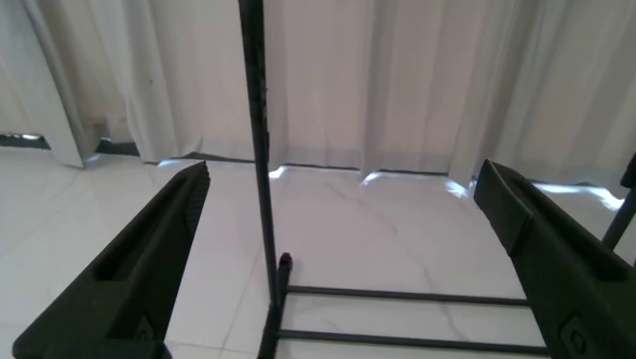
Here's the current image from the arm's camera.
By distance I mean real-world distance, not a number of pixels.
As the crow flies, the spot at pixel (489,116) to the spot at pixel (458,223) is 0.4 m.
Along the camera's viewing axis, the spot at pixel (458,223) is 1.2 m out.
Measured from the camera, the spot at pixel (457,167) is 1.4 m away.
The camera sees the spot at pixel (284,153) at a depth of 1.5 m.
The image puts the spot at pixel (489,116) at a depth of 1.3 m.
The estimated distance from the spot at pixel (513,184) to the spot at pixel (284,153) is 1.3 m.
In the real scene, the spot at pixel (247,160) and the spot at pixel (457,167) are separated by 0.9 m, point to point.
